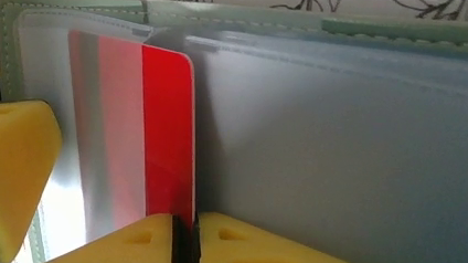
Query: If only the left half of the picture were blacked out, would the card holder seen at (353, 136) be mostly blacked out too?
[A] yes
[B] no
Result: B
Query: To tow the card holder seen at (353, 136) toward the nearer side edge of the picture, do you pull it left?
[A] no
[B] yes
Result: A
